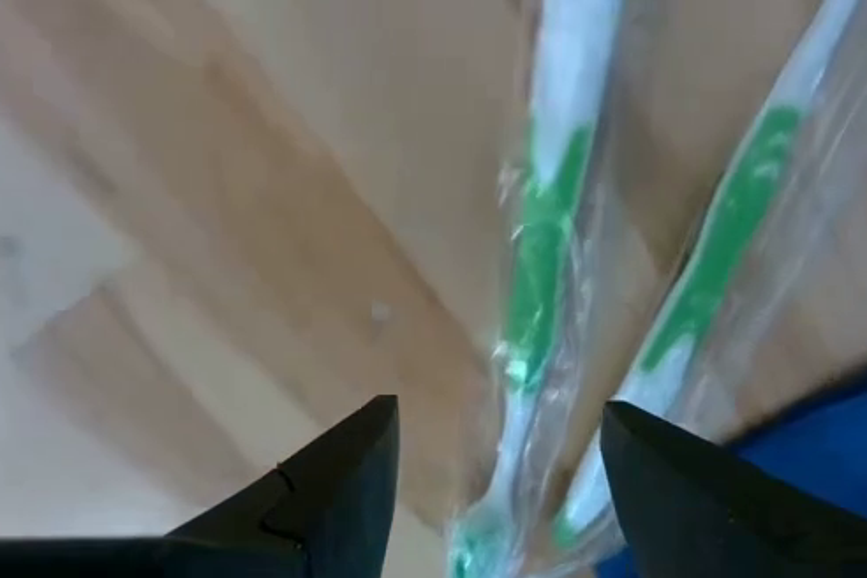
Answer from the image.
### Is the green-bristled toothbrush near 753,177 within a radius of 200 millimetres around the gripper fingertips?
yep

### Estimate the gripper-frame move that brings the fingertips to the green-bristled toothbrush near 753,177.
right: 54 millimetres / up: 43 millimetres / forward: 27 millimetres

